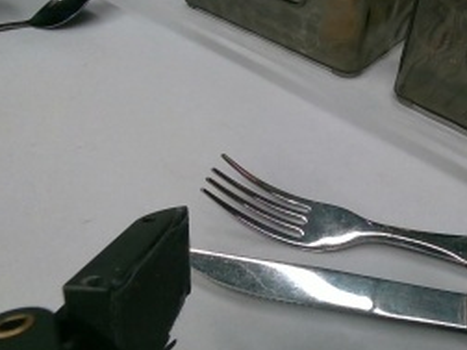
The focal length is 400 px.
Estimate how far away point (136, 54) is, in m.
0.24
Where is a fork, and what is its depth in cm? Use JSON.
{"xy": [308, 223], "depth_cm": 16.4}
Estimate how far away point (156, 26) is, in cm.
26.7
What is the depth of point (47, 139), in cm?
19.6
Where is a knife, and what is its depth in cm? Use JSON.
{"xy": [295, 284], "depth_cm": 14.6}
